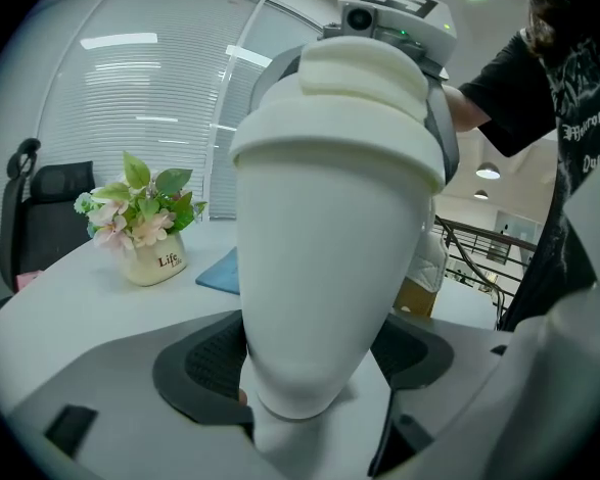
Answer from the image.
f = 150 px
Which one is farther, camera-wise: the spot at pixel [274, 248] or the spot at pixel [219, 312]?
The spot at pixel [219, 312].
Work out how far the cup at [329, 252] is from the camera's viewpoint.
~3.7 cm.
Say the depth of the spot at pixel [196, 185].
~68.4 cm.
